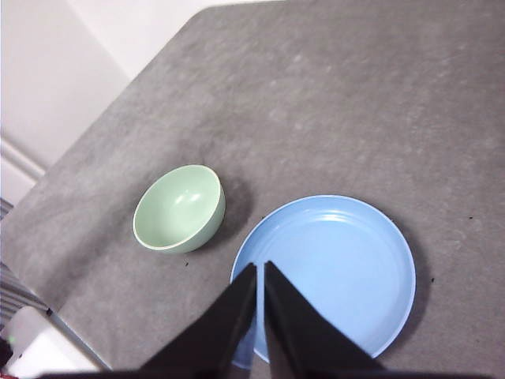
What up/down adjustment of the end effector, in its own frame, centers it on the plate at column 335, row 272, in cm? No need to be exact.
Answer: It's 16cm down in the gripper's frame.
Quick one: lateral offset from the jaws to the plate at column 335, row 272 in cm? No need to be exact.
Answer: Roughly 9cm right.
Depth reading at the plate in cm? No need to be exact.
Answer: It's roughly 40cm from the lens.
